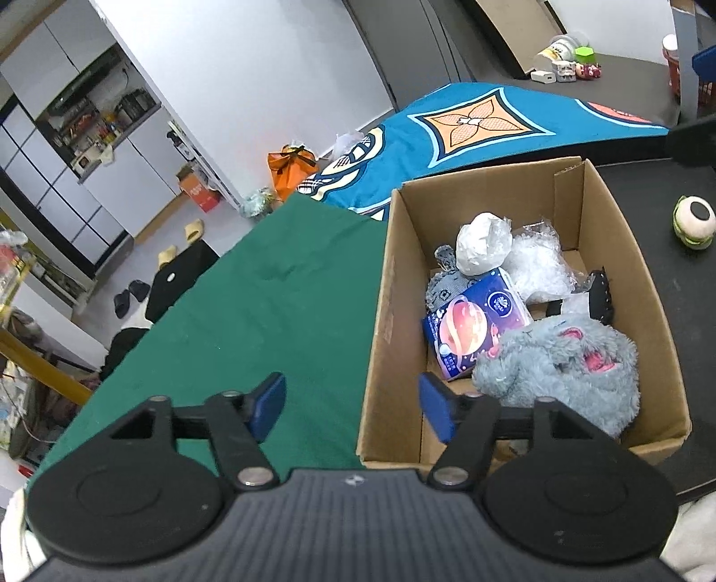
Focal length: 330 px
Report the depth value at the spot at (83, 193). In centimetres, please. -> 203.9 cm
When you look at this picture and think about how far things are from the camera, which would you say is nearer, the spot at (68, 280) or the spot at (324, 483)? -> The spot at (324, 483)
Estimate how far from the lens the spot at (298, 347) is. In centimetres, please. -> 33.4 cm
